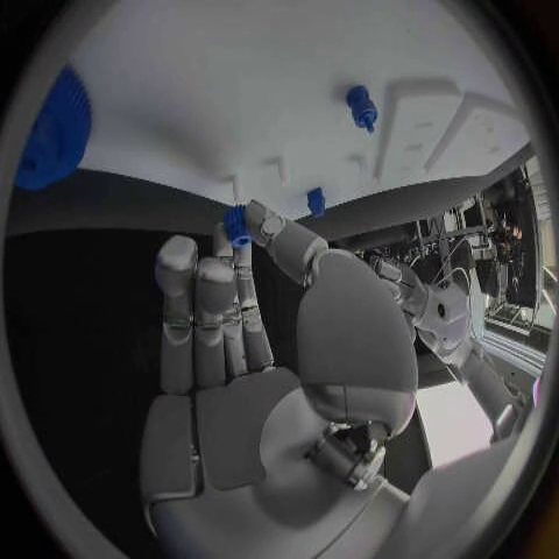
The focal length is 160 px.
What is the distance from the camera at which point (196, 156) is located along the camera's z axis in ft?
0.285

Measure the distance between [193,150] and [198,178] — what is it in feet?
0.095

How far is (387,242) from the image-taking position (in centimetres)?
117.7

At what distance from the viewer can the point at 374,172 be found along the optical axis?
5.51 inches

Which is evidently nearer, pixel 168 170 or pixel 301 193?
pixel 168 170

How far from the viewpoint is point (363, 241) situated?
1.326m

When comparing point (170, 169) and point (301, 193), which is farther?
point (301, 193)

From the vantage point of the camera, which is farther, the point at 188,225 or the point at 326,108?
the point at 188,225

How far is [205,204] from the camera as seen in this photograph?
0.169 metres

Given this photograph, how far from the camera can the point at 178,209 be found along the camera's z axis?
0.529 feet

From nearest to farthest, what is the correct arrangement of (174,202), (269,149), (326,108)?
1. (326,108)
2. (269,149)
3. (174,202)

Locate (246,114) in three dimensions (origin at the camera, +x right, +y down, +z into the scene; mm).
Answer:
(-16, -74, 68)

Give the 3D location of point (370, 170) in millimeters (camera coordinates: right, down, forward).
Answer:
(103, -94, 135)

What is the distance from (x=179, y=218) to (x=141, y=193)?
7.3 centimetres

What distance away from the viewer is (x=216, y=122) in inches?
2.68

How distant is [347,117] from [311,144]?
3.2 cm

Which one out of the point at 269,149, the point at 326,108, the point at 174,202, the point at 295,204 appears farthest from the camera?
the point at 295,204

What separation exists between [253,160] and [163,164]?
2.61 inches

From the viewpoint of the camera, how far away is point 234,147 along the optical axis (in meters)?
0.090

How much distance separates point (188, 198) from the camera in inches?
5.79

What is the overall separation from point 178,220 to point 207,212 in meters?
0.044

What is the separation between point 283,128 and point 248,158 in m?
0.034

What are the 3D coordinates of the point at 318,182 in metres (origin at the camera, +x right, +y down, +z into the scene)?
(0.047, -0.085, 0.155)
